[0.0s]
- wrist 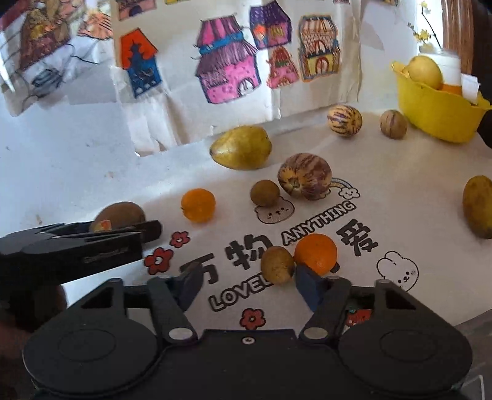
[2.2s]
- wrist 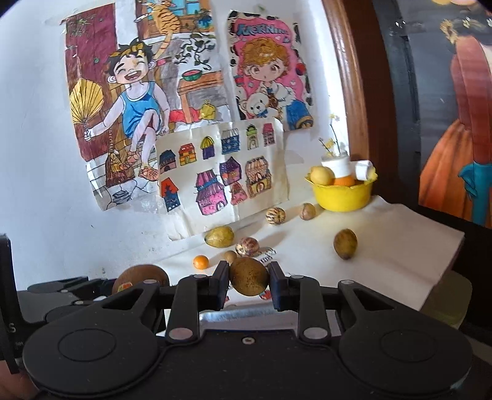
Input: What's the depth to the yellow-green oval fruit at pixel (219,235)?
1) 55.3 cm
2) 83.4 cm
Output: 1)
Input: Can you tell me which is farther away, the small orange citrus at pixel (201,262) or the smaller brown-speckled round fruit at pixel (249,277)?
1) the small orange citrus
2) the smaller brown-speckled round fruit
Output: 1)
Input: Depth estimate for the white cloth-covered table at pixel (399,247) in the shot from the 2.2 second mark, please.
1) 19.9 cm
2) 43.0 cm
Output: 2)
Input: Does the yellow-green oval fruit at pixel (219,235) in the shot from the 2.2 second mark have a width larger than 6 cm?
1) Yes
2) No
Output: 1)
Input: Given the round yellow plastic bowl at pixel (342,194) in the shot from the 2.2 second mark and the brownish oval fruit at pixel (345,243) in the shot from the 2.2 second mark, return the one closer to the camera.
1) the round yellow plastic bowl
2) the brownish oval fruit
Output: 2)
